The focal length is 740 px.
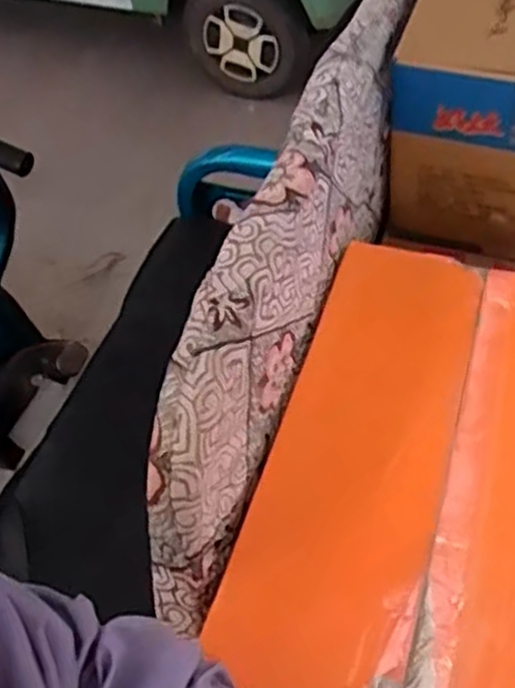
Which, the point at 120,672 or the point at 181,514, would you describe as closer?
the point at 120,672

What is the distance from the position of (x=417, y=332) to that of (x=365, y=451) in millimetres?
113

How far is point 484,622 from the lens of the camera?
485 millimetres

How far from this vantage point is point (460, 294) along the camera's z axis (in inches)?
24.01

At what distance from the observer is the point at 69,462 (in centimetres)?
104.4

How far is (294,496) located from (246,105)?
6.933 ft

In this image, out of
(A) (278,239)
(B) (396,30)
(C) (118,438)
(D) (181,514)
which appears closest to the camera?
(D) (181,514)

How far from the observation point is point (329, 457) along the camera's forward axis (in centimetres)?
54.7

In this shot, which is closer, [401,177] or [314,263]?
[314,263]

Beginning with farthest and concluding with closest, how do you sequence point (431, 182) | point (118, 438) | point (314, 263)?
point (118, 438)
point (431, 182)
point (314, 263)

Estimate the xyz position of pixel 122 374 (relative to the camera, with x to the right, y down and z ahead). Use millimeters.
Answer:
(-189, 43, 1071)

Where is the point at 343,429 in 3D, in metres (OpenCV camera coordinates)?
(0.065, 0.065, 0.559)

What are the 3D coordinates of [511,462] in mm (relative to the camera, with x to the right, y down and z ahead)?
(187, 88, 539)

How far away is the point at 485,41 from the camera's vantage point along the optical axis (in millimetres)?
661

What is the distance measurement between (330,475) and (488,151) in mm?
358

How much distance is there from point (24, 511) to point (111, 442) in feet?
0.47

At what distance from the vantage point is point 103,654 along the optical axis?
1.126ft

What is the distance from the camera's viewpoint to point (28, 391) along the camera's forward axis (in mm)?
1488

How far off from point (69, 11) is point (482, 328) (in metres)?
2.25

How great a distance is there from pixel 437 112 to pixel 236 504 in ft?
1.33

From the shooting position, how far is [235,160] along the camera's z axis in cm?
117.6

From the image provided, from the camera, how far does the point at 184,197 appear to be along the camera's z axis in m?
1.24
